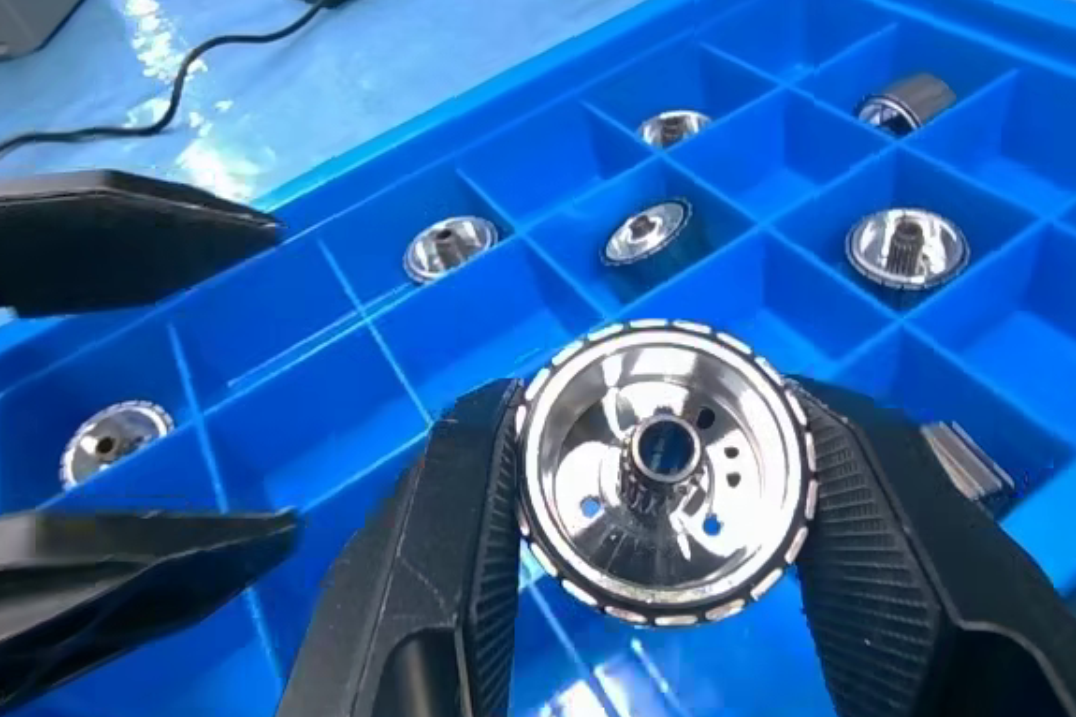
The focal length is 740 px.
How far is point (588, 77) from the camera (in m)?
0.257
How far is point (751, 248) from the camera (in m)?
0.205
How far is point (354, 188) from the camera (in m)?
0.233
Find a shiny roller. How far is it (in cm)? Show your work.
Position in the image: (661, 474)
Opposite edges: (663, 320), (670, 625)
Size in the image = √((670 − 663)² + (625 − 320)²) = 305 px
True size ≈ 3.8 cm
Depth = focal length × true size ÷ size in the image = 740 × 3.8 ÷ 305 = 9.2 cm
